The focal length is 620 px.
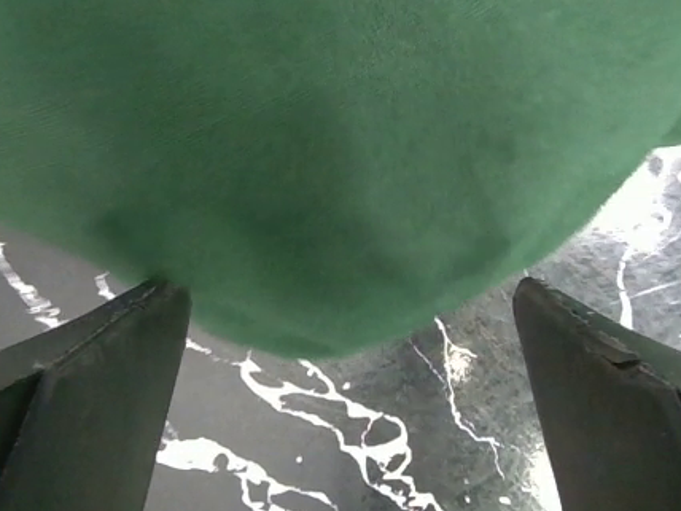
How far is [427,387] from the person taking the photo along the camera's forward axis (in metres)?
0.238

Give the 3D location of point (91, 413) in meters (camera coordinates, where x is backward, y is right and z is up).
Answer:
(-0.101, -0.039, -0.025)

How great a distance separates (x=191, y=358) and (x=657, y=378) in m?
0.184

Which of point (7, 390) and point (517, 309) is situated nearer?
point (7, 390)

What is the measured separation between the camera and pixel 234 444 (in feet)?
0.830

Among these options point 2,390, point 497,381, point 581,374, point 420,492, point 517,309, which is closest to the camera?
point 2,390

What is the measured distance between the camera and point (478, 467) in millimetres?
250

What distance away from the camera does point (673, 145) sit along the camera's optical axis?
0.199 m

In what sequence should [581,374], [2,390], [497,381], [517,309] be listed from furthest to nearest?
[497,381] → [517,309] → [581,374] → [2,390]

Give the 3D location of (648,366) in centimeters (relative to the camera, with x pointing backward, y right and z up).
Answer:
(-9.2, 4.6, -1.7)

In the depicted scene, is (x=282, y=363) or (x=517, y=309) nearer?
(x=517, y=309)

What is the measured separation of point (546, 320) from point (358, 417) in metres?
0.128

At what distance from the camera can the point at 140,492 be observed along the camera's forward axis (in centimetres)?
12.6

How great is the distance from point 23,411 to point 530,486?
0.723ft

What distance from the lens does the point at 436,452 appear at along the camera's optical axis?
249mm

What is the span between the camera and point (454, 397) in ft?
0.785

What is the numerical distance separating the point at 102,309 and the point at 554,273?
15.6cm

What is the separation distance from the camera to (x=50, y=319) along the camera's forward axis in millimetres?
237

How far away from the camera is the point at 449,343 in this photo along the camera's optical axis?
0.756 feet

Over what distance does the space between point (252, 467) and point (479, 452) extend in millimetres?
91

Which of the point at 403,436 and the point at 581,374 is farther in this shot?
the point at 403,436

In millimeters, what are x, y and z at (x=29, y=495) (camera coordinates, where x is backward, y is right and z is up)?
(-83, -40, -31)

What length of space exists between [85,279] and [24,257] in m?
0.023
